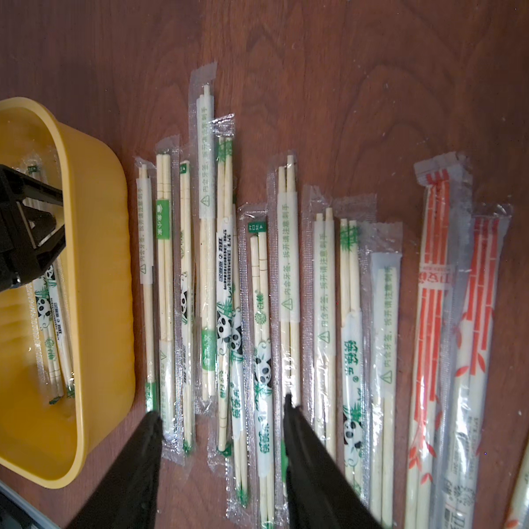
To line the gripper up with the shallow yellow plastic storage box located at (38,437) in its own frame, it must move 0.143 meters down.
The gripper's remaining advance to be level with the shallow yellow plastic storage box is 0.094 meters.
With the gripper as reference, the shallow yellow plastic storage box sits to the left.
